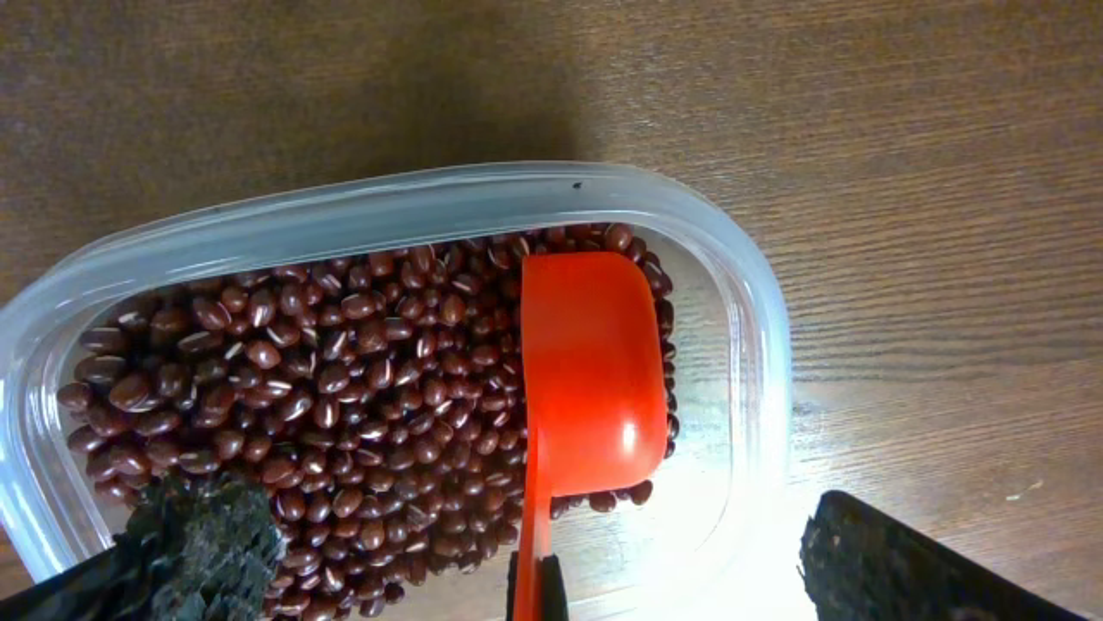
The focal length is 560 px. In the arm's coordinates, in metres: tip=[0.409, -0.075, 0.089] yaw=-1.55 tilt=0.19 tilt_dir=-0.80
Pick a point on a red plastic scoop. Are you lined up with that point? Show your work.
Red plastic scoop: pixel (592, 354)
Going straight down, the gripper lands at: (518, 387)
Gap right in the picture ~ 0.014 m
Gap up in the picture ~ 0.016 m
Picture right, in the arm's axes = (cos(yaw), sin(yaw)) = (cos(-1.55), sin(-1.55)) = (0.021, -1.000)
Picture up, in the arm's axes = (-sin(yaw), cos(yaw)) = (1.000, 0.021)
Move = gap right * picture right + gap up * picture up = 0.014 * (0.021, -1.000) + 0.016 * (1.000, 0.021) = (0.016, -0.014) m
Target = tip + move = (0.409, -0.075) + (0.016, -0.014) = (0.425, -0.089) m
Length of the move = sqrt(0.016**2 + (-0.014)**2) = 0.021 m
Lined up (within 0.02 m)? 0.021 >= 0.02, so no
